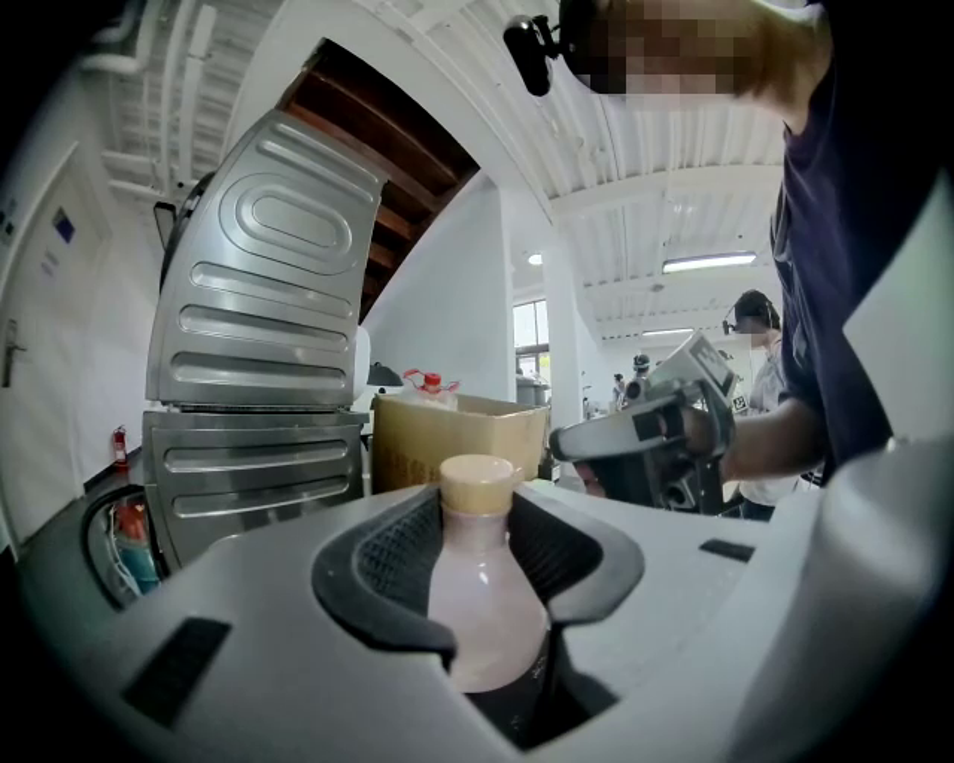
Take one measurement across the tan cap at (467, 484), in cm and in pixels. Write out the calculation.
Actual span ~ 3.4 cm
Opposite edges: (440, 484), (513, 484)
Span in pixels = 513 - 440 = 73 px
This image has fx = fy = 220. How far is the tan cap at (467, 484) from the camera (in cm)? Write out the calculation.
Distance from the camera = focal length * actual span / span in pixels = 220 * 3.4 / 73 = 10.2 cm
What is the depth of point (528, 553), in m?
0.09
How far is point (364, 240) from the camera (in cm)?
56.6
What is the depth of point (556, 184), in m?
1.46
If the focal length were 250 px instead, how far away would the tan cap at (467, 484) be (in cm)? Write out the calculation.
Distance from the camera = focal length * actual span / span in pixels = 250 * 3.4 / 73 = 11.6 cm
